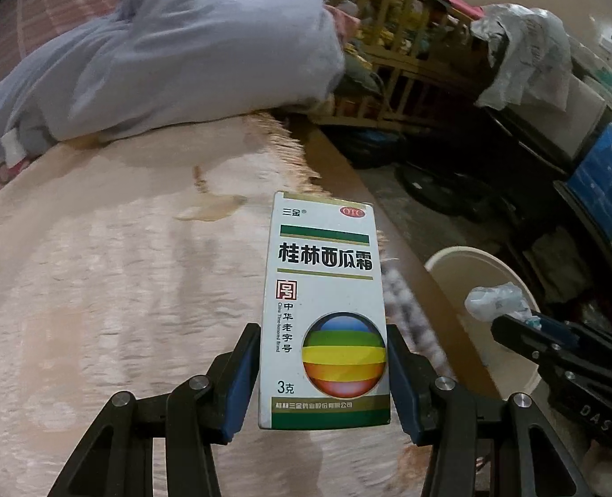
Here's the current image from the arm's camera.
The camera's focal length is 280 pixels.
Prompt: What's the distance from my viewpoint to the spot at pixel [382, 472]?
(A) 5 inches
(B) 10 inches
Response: A

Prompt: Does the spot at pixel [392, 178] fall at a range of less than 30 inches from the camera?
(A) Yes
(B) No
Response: B

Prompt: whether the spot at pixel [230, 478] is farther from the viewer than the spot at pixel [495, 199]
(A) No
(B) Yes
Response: A

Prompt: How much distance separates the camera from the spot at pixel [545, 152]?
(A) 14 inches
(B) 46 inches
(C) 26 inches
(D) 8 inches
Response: C

